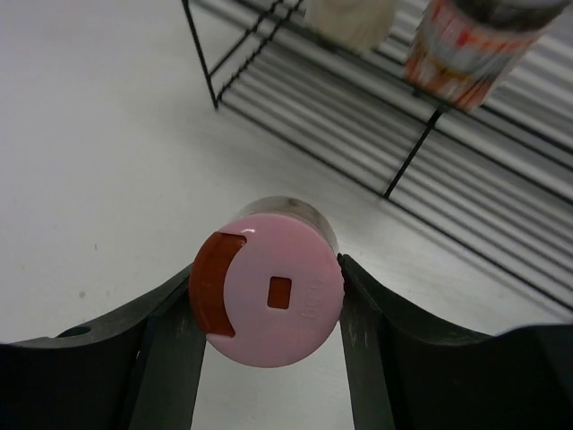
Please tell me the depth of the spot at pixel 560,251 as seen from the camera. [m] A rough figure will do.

I'd say 0.35 meters.

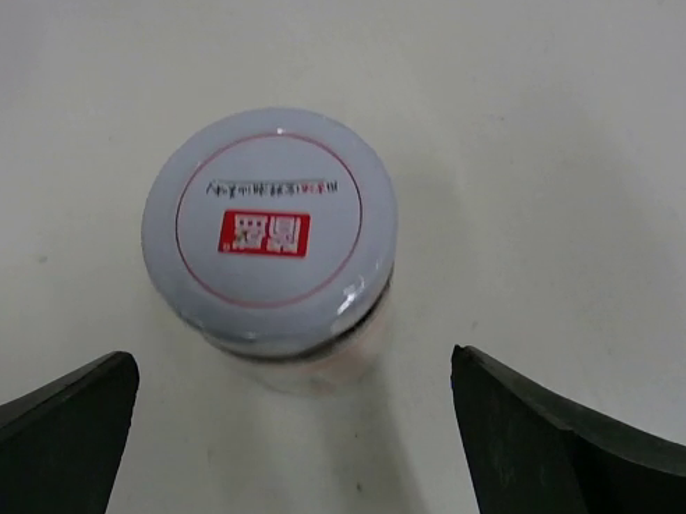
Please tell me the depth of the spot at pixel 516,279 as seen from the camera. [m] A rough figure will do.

I'd say 0.22 meters.

